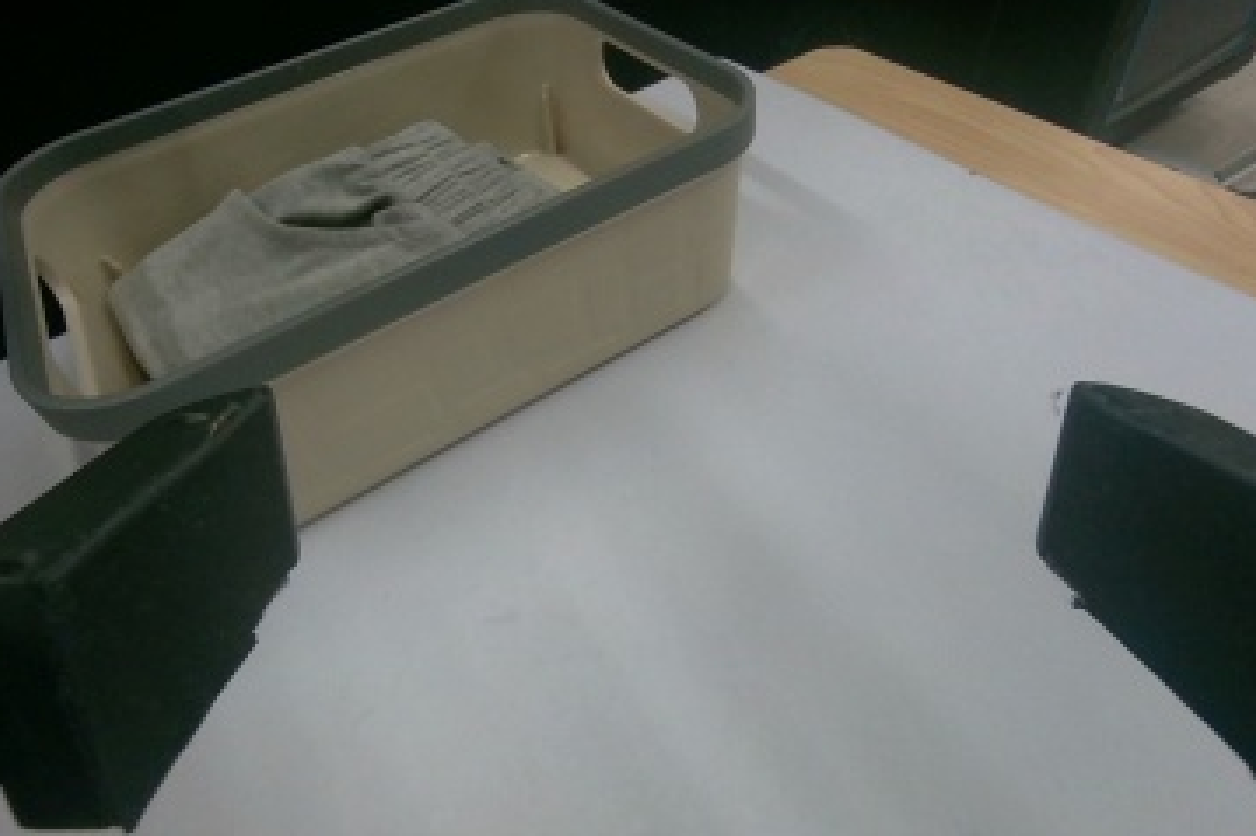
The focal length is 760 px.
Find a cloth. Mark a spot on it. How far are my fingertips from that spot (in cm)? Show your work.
Where the fingertips would meet: at (671, 460), depth ≈ 11.2 cm
Cloth: at (306, 239), depth ≈ 32.2 cm
Forward = object depth - fingertip depth = 32.2 - 11.2 = 21.0 cm
Right of the fingertips ≈ -13.8 cm
Down from the fingertips ≈ -8.1 cm
Straight-line distance = √(forward² + right² + down²) = √(21.0² + (-13.8)² + (-8.1)²) = 26.4 cm
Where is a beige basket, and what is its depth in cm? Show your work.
Pixel: (404, 365)
Opposite edges: (20, 386), (751, 135)
Size in pixels = √((751 - 20)² + (386 - 135)²) = 773 px
Actual size ≈ 25.0 cm
Distance from the camera = focal length × actual size / size in pixels = 760 × 25.0 / 773 = 24.6 cm
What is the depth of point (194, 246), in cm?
33.3
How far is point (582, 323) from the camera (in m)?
0.295
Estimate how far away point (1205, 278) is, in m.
0.350
